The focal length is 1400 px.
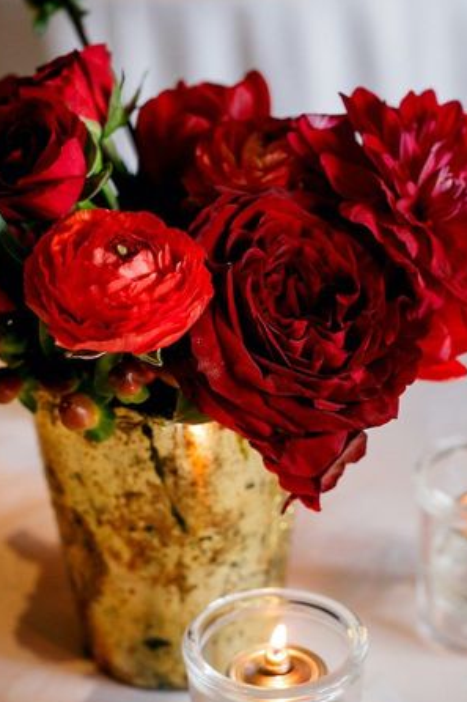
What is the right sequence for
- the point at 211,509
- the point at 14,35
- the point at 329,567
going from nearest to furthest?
1. the point at 211,509
2. the point at 329,567
3. the point at 14,35

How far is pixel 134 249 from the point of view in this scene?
52cm

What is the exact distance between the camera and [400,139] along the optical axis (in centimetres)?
56

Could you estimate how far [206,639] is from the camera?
1.88ft

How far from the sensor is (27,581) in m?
0.73

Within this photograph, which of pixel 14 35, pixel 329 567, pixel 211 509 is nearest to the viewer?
pixel 211 509

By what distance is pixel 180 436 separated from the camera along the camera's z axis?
0.59 m

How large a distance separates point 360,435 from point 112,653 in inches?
7.5

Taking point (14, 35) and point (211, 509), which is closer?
point (211, 509)

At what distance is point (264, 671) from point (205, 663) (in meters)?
0.04

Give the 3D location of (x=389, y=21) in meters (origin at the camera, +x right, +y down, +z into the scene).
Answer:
(0.20, -0.42, 1.81)

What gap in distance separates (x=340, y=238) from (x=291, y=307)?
4 centimetres

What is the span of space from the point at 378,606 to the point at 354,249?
238 millimetres

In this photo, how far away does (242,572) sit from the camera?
64 centimetres

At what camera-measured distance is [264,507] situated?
0.63 m

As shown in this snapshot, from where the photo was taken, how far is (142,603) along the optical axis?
0.63 m

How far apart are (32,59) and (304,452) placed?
1.36m

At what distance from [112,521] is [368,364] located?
0.51 feet

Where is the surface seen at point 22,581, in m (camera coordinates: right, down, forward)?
(-0.11, 0.12, 0.73)

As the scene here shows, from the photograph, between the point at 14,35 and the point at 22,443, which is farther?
the point at 14,35

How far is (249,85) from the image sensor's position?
24.9 inches

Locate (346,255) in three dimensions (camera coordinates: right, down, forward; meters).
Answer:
(0.04, -0.04, 0.54)

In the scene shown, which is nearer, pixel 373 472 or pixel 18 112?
pixel 18 112
